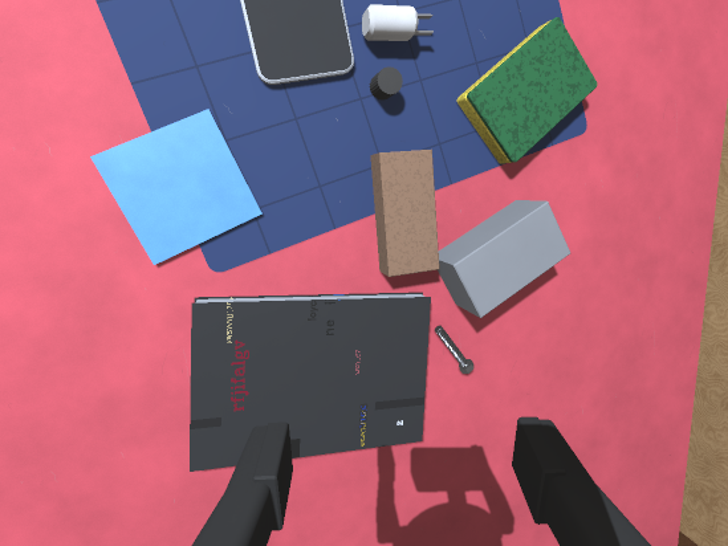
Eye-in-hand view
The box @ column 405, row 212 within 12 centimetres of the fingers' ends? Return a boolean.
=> False
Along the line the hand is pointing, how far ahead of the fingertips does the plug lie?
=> 26 centimetres.
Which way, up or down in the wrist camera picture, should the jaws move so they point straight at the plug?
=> Up.
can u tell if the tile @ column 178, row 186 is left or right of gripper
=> Left.
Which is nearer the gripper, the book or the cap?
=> The book.
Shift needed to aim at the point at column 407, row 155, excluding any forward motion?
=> 3 centimetres to the right, 5 centimetres up.
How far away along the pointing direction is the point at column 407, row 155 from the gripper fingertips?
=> 24 centimetres.
